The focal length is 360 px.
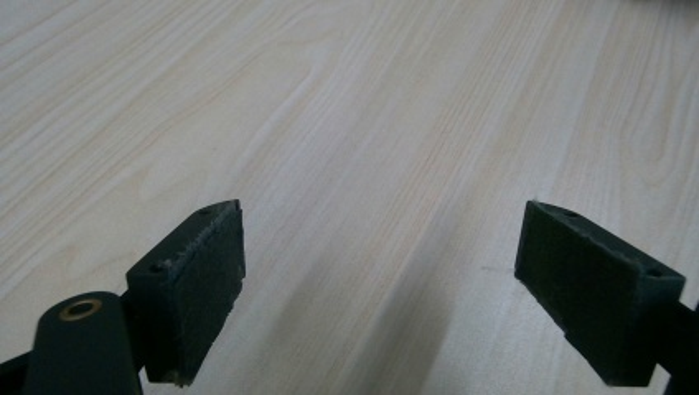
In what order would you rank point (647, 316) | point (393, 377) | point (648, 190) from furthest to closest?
point (648, 190), point (393, 377), point (647, 316)

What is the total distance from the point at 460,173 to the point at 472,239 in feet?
0.098

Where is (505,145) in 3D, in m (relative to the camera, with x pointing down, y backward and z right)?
(-0.024, -0.161, 0.070)

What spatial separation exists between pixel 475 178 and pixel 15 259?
18.2 centimetres

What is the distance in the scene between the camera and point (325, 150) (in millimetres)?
157

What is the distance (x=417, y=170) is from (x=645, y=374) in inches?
4.01

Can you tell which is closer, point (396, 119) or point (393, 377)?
point (393, 377)

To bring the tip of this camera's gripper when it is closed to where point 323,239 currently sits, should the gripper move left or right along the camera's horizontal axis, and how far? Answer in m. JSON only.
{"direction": "left", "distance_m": 0.020}

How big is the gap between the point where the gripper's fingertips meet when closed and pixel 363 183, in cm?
4.0

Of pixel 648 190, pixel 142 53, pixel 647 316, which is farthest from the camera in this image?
pixel 142 53

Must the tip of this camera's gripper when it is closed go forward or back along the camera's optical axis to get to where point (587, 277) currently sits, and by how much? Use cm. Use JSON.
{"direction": "back", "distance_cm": 4.1}

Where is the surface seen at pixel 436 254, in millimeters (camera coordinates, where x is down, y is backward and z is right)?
(22, -138, 33)

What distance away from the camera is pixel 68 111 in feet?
0.531

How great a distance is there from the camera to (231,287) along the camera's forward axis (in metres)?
0.087

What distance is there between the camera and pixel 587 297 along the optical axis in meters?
0.073

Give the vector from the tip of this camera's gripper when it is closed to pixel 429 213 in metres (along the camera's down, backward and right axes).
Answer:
(-0.001, -0.032, 0.023)

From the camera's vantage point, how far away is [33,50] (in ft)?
0.582

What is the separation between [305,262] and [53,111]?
0.137 m

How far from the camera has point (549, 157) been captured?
0.159 meters

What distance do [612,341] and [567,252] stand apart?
0.062 ft

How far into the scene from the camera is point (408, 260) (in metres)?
0.137

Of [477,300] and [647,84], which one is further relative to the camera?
[647,84]

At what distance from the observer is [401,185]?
151 mm

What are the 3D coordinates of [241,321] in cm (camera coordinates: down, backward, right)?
(4.4, -12.6, -3.8)

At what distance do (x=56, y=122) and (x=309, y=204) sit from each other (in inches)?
4.78

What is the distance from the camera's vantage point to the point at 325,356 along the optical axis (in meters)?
0.122

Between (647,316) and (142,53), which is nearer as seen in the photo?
(647,316)
